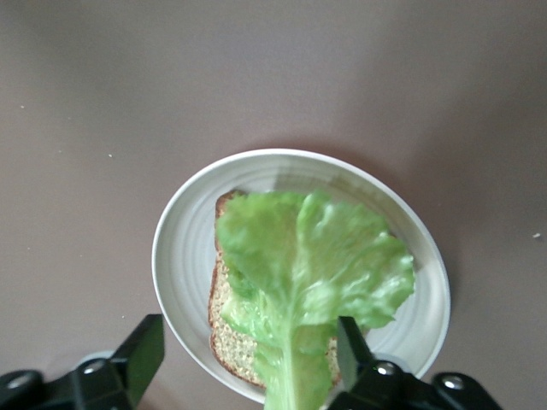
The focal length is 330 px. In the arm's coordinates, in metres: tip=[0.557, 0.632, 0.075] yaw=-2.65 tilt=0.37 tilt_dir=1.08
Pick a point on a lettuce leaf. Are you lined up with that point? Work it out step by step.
Lettuce leaf: pixel (310, 260)
Going straight down, the gripper lands at: (276, 286)
Error right in the picture ≈ 0.019 m
Error up in the picture ≈ 0.016 m
Picture right, in the arm's axes = (cos(yaw), sin(yaw)) = (cos(-2.65), sin(-2.65)) = (-0.882, -0.472)
Picture up, in the arm's axes = (-sin(yaw), cos(yaw)) = (0.472, -0.882)
Move = error right × picture right + error up × picture up = 0.019 × (-0.882, -0.472) + 0.016 × (0.472, -0.882) = (-0.009, -0.023) m
Goal = tip + move = (0.557, 0.632) + (-0.009, -0.023) = (0.548, 0.609) m
Distance to move = √((-0.009)² + (-0.023)²) = 0.025 m
Lined up (within 0.02 m)? 0.025 ≥ 0.02, so no
